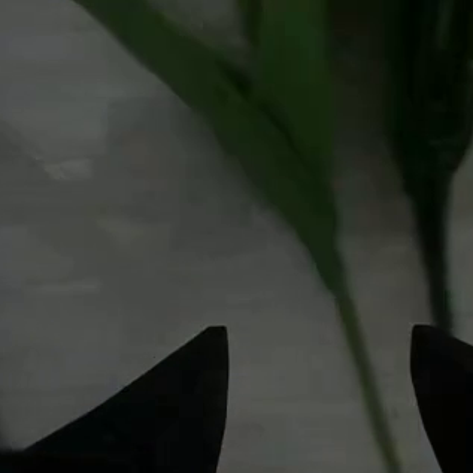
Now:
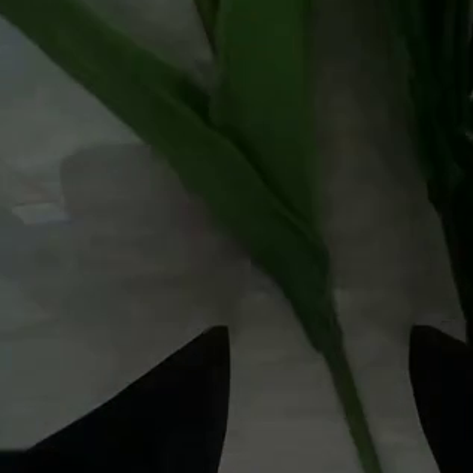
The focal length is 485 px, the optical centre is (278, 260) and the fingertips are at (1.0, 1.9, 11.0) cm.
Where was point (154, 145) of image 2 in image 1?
[200, 112]
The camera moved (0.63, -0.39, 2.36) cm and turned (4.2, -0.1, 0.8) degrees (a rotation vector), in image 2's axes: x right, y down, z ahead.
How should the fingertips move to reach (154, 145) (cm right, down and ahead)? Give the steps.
Match in image 1: (200, 112)
Lens distortion: small
With the camera's turn undone = (200, 112) rotated by (-4.2, 0.1, -0.8) degrees = (201, 151)
Disparity in x = 201 - 154 = 47 px
Pixels from centre = 201 - 278 = -77 px
Depth = (focal length * move right - pixels from centre * move ahead) / disparity = (485 * 0.63 - (-77) * 2.36) / 47 = (305.55 - (-181.72)) / 47 = 487.27 / 47 = 10.4 cm
Right of the camera = (x - centre x) * depth / focal length = (154 - 278) * 10.4 / 485 = -2.7 cm
Down from the camera = (y - centre y) * depth / focal length = (145 - 260) * 10.4 / 485 = -2.5 cm
Offset = (right, down, depth) - fingertips = (-2.7, -2.5, 10.4) - (1.0, 1.9, 11.0) = (-3.7, -4.4, -0.6) cm
If I closed now, would that point be between the fingertips? no
